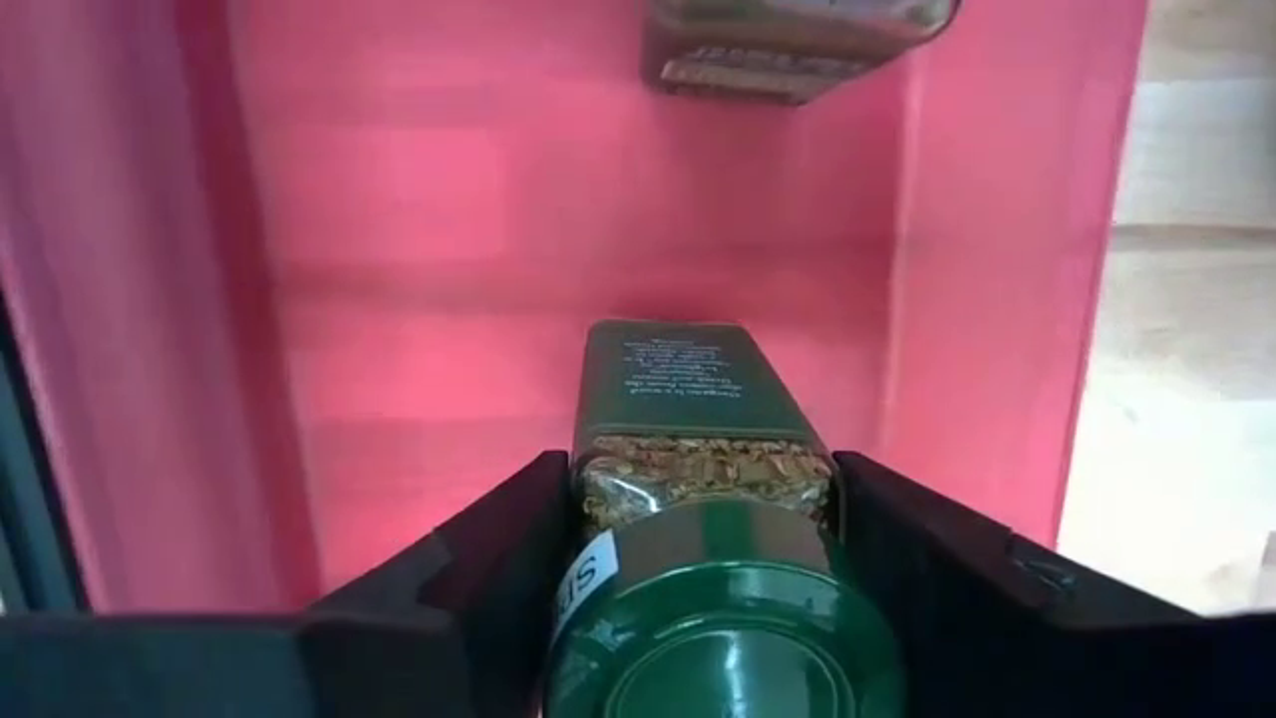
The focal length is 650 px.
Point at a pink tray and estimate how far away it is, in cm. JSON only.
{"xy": [347, 192], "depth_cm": 16.6}
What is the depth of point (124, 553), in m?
0.129
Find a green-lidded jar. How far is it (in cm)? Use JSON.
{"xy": [720, 625], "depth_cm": 6.8}
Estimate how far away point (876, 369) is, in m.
0.184
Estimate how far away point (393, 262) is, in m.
0.171
